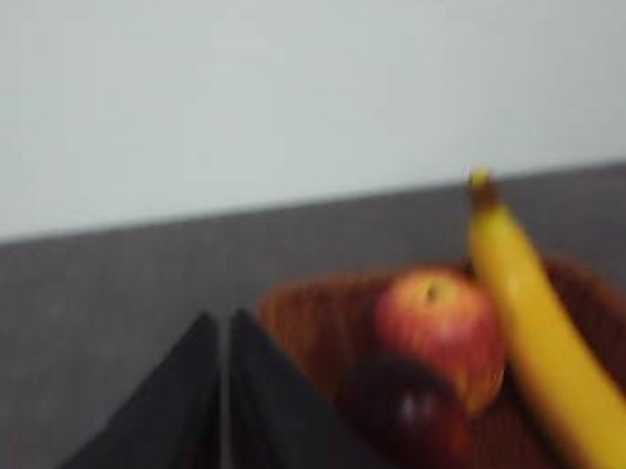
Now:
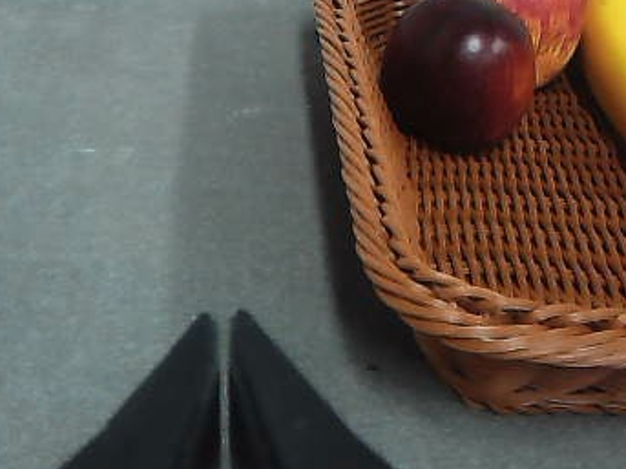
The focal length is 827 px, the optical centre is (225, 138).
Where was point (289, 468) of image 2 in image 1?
on the gripper
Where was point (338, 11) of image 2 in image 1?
hidden
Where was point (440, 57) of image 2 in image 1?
[383, 422]
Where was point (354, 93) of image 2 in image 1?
out of view
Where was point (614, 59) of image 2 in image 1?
[538, 385]
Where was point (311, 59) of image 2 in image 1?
hidden
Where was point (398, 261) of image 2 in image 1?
out of view
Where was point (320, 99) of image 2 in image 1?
hidden
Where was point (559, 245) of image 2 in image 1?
out of view
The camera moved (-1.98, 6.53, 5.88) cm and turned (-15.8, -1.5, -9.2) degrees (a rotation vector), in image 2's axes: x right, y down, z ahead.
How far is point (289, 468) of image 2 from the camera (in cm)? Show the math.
In image 1: it moves with the camera, so can't triangulate
Depth ≈ 8.0 cm
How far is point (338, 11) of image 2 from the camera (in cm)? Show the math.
In image 1: hidden, so can't triangulate
Depth ≈ 35.8 cm
